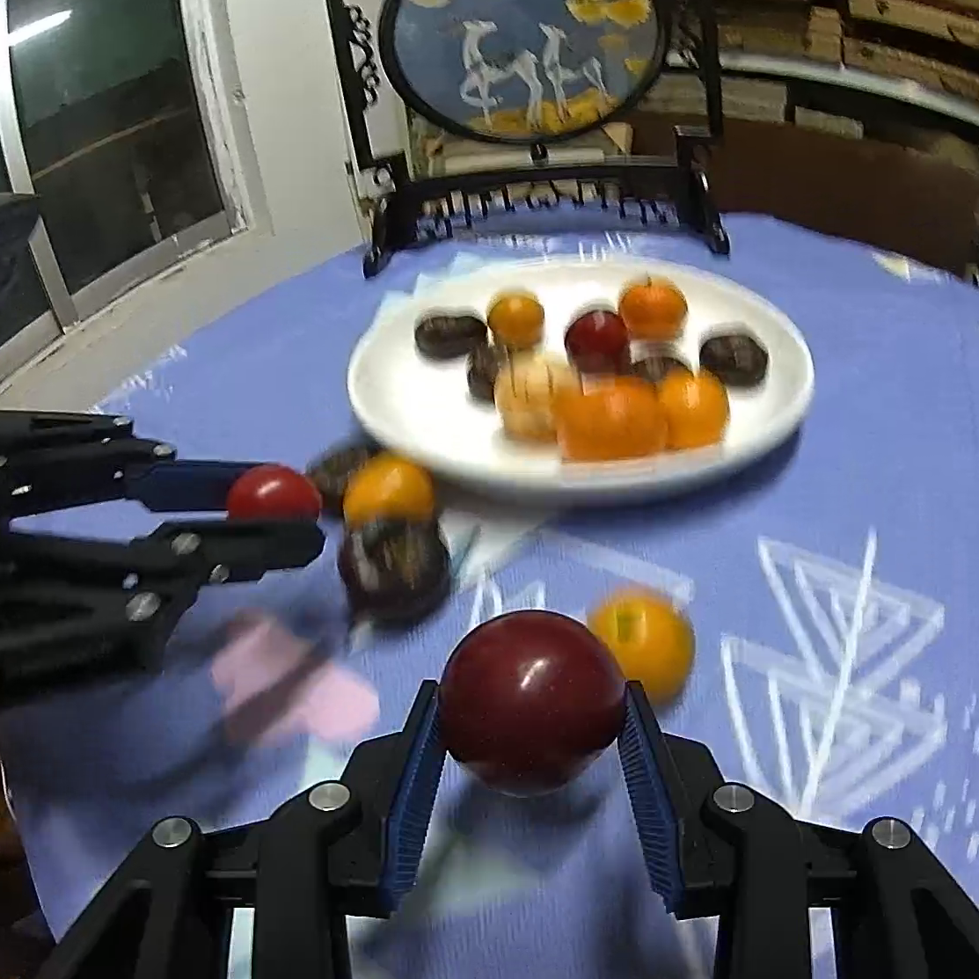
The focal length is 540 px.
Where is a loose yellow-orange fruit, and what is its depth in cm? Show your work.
Pixel: (639, 642)
Opposite edges: (607, 597), (688, 678)
Size in the image = √((688 − 607)² + (678 − 597)²) = 115 px
Real size ≈ 3.4 cm
Depth = focal length × real size ÷ size in the image = 540 × 3.4 ÷ 115 = 16.0 cm
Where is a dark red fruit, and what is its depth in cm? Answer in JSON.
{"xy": [530, 698], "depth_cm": 9.9}
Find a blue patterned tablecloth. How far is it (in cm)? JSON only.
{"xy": [971, 575], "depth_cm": 18.1}
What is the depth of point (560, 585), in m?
0.206
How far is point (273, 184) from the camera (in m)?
1.050
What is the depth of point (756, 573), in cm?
19.9
